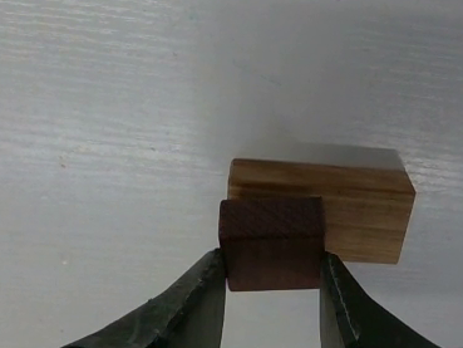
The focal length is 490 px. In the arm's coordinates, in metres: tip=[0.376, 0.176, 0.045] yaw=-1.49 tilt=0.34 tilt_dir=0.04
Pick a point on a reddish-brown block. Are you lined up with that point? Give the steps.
Reddish-brown block: pixel (270, 236)
Spot straight below the gripper: (271, 264)
Error right in the image ≈ 0.000 m
Error up in the image ≈ 0.017 m
Image right, in the arm's axes = (cos(yaw), sin(yaw)) = (cos(-1.49), sin(-1.49)) = (0.081, -0.997)
Image up, in the arm's axes = (-sin(yaw), cos(yaw)) = (0.997, 0.081)
Move = error right · image right + error up · image up = 0.000 · (0.081, -0.997) + 0.017 · (0.997, 0.081) = (0.017, 0.001) m
Target = tip + move = (0.376, 0.176) + (0.017, 0.001) = (0.393, 0.177) m
Distance to move = √(0.017² + 0.001²) = 0.017 m
Lined up (within 0.02 m)? 0.017 < 0.02, so yes
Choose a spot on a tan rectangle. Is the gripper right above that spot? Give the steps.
Tan rectangle: pixel (368, 201)
Spot straight below the gripper: (271, 264)
Error right in the image ≈ 0.030 m
Error up in the image ≈ 0.013 m
Image right, in the arm's axes = (cos(yaw), sin(yaw)) = (cos(-1.49), sin(-1.49)) = (0.081, -0.997)
Image up, in the arm's axes = (-sin(yaw), cos(yaw)) = (0.997, 0.081)
Move = error right · image right + error up · image up = 0.030 · (0.081, -0.997) + 0.013 · (0.997, 0.081) = (0.015, -0.029) m
Target = tip + move = (0.376, 0.176) + (0.015, -0.029) = (0.391, 0.147) m
Distance to move = √(0.015² + (-0.029)²) = 0.033 m
Lined up (within 0.02 m)? 0.033 ≥ 0.02, so no
